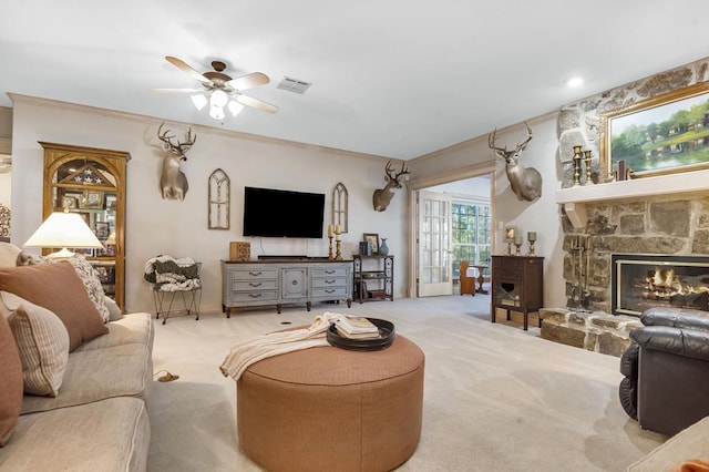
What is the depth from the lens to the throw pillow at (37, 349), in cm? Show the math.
Opposite edges: (30, 302), (52, 397)
Physical size across the view ≈ 31.8 cm
Apparent size = √((52 − 30)² + (397 − 302)²) = 98 px
Focal length ≈ 350 px
Distance from the camera = focal length × physical size / apparent size = 350 × 31.8 / 98 = 113.6 cm
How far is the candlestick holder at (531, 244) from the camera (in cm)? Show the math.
Opposite edges: (531, 231), (531, 255)
Physical size across the view ≈ 29.8 cm
Apparent size = 255 − 231 = 24 px
Distance from the camera = focal length × physical size / apparent size = 350 × 29.8 / 24 = 434.6 cm
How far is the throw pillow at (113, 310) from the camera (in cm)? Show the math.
Opposite edges: (106, 295), (111, 321)
Physical size across the view ≈ 17.6 cm
Apparent size = √((111 − 106)² + (321 − 295)²) = 26 px
Distance from the camera = focal length × physical size / apparent size = 350 × 17.6 / 26 = 236.9 cm
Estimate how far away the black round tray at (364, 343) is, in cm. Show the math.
Opposite edges: (326, 334), (395, 334)
Physical size across the view ≈ 34.0 cm
Apparent size = 395 − 326 = 69 px
Distance from the camera = focal length × physical size / apparent size = 350 × 34.0 / 69 = 172.5 cm
